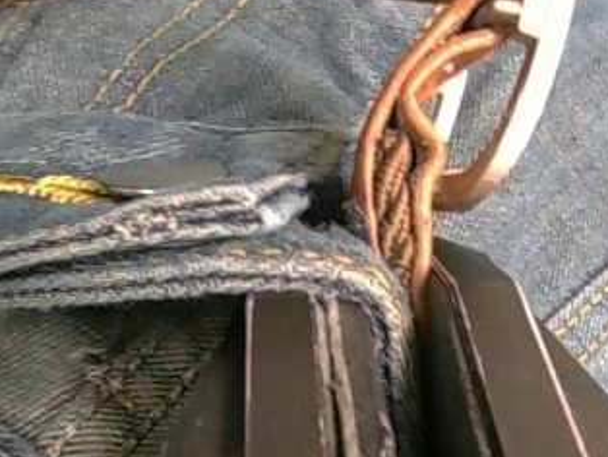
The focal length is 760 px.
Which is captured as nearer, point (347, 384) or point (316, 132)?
point (347, 384)

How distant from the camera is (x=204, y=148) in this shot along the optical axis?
92 millimetres

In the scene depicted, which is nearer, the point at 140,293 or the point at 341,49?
the point at 140,293

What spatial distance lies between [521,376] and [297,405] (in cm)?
2.0

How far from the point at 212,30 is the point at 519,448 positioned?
0.103 metres

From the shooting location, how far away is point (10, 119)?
0.352 ft

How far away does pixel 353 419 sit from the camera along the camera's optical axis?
65 mm

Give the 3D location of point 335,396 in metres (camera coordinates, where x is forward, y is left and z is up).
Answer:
(0.065, -0.003, -0.014)

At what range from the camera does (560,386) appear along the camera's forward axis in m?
0.065

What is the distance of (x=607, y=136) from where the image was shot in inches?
6.38

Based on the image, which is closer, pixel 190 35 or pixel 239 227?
pixel 239 227

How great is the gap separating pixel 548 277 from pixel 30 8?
10.4 centimetres

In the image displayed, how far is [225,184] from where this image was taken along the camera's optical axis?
0.077 m

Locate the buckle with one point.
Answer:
[514,51]

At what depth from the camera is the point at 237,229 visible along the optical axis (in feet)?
0.243

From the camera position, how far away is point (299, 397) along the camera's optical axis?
0.206 feet

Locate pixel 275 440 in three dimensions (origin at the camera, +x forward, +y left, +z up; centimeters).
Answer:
(6.0, 0.2, -1.7)

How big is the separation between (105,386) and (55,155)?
0.098ft
